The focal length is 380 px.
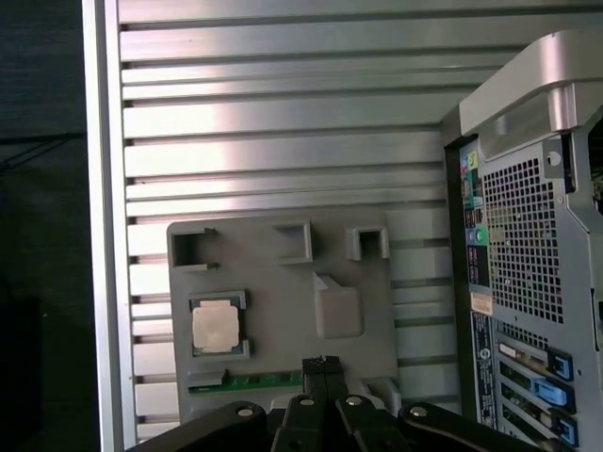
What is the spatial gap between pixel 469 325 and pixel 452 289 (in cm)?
3.8

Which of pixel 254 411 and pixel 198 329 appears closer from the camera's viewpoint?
pixel 254 411

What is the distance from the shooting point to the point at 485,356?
1.182 ft

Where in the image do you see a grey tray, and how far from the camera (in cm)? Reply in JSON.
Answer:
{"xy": [274, 273], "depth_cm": 37.0}

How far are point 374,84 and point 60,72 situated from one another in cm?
128.7

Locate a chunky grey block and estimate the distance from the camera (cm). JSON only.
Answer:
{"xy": [338, 312], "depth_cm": 23.1}

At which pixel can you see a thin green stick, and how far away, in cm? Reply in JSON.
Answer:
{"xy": [250, 379], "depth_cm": 35.3}

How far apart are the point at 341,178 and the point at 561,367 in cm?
23.7

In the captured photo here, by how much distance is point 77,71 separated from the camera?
4.077ft

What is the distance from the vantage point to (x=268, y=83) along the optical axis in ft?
1.26

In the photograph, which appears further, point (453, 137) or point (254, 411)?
point (453, 137)

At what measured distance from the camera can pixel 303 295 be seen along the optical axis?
0.37m

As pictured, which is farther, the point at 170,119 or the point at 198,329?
the point at 170,119

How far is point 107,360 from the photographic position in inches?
14.57

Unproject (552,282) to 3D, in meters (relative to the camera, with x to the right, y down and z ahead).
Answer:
(0.169, 0.035, 0.247)

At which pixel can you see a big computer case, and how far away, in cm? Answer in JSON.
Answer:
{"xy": [528, 236], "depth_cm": 26.8}

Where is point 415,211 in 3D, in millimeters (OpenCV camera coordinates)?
(119, -19, 381)

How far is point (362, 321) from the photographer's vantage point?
233 mm

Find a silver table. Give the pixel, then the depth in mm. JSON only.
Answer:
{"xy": [284, 94], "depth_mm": 383}

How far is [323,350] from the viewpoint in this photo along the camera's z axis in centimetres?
36.9

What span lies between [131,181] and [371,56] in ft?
0.91

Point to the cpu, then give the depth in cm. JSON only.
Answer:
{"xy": [215, 328], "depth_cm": 35.2}

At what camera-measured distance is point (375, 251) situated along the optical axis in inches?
14.30
